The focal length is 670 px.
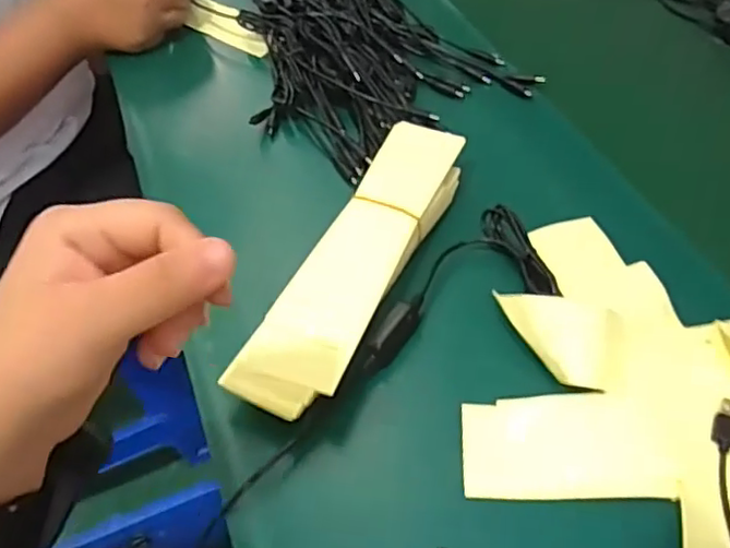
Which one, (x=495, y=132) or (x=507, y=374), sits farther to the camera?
(x=495, y=132)

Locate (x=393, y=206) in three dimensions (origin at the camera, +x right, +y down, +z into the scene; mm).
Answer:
(19, -46, 461)

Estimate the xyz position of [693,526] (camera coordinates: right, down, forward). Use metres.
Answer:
(0.163, 0.126, 0.332)

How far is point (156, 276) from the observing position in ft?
0.734

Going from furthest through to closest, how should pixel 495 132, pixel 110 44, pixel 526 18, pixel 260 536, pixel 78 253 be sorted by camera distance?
pixel 526 18 → pixel 110 44 → pixel 495 132 → pixel 260 536 → pixel 78 253

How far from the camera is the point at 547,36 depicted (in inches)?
31.18

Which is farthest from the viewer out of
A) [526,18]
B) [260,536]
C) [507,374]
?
[526,18]

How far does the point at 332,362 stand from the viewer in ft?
1.269

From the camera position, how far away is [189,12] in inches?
27.76

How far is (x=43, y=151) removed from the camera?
29.62 inches

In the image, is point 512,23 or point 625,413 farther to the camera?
point 512,23

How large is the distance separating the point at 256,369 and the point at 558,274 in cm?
21.0

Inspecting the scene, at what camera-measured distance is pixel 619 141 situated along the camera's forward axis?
72.8 cm

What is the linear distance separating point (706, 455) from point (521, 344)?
116mm

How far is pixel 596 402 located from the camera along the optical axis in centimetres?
38.1

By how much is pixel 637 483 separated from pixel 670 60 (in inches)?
19.39

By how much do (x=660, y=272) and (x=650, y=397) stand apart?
0.095m

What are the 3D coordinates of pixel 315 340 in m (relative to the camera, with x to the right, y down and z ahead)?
(-0.029, 0.039, 0.397)

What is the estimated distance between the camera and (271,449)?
1.231 ft

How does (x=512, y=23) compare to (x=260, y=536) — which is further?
(x=512, y=23)

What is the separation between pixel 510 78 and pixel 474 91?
3.7cm

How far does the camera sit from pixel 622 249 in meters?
0.455

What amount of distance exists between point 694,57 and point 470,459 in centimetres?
49.9
